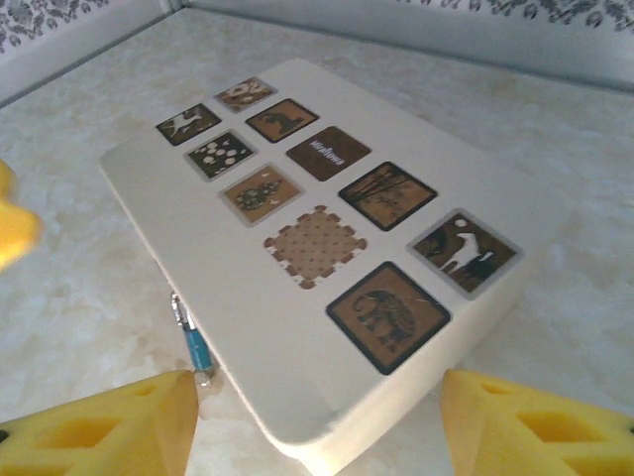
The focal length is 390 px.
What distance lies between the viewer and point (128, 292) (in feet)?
0.977

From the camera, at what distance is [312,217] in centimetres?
20.3

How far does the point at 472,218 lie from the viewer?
18.8 cm

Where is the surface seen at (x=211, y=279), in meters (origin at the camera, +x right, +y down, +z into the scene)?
(-0.051, 0.018, 0.189)

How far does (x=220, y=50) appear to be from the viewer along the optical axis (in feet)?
1.780

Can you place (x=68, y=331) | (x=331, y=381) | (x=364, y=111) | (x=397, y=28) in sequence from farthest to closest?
(x=397, y=28)
(x=68, y=331)
(x=364, y=111)
(x=331, y=381)

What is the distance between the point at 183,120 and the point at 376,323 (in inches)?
8.27

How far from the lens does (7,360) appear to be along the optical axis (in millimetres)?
273

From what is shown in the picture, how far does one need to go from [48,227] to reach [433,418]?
36.2cm

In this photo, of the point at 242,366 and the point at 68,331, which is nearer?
the point at 242,366

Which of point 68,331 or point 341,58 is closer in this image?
point 68,331

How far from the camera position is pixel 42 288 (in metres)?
0.312

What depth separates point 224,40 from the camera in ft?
1.844

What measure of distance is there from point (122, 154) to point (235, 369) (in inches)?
7.38

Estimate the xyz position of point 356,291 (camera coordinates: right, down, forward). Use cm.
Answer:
(1.7, 2.2, 17.2)

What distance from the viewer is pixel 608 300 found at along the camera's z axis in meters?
0.242

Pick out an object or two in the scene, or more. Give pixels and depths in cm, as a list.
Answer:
- padlock [195,347]: 23.8 cm
- box [297,327]: 16.6 cm

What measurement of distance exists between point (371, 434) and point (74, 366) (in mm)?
207
